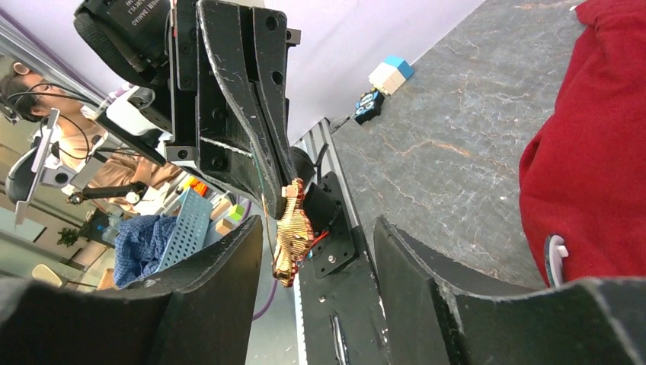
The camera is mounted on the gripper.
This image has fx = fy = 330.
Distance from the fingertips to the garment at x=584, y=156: 236 mm.
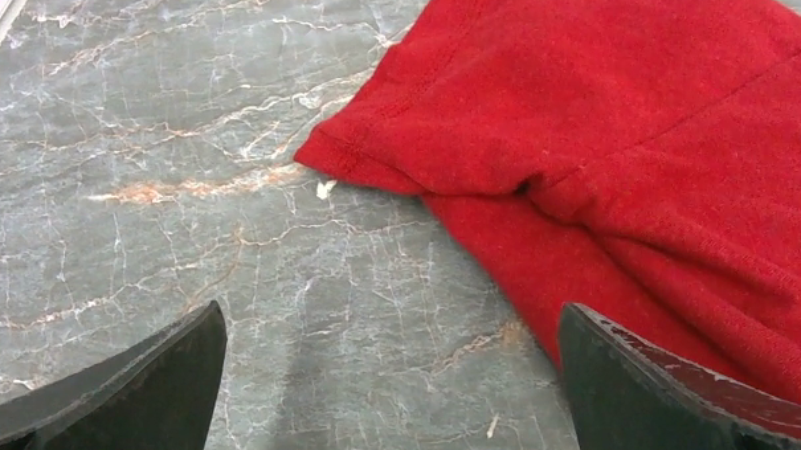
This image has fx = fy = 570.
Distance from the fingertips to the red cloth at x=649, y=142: 102 mm.
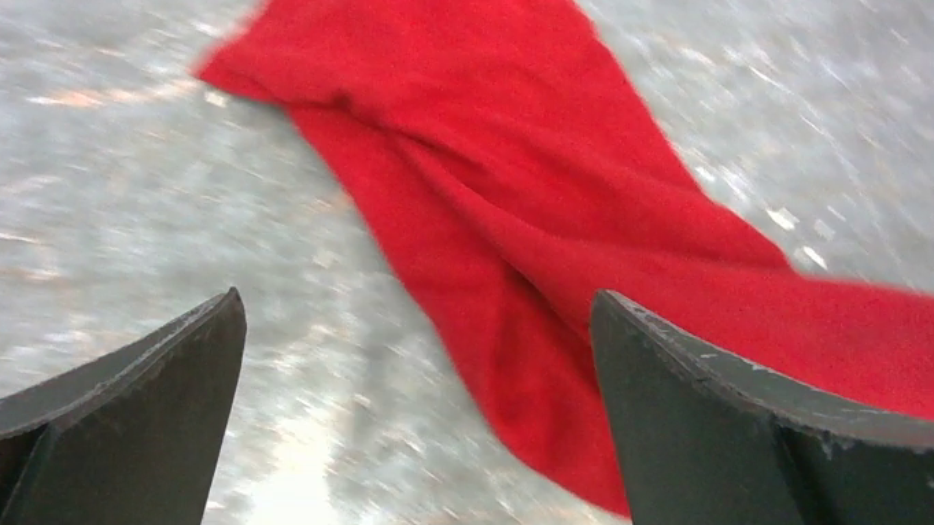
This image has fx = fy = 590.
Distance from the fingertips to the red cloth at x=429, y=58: 176 mm.
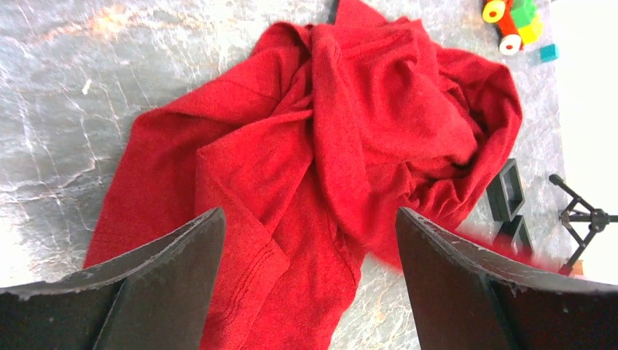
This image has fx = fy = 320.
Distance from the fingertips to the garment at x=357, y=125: 85 mm.
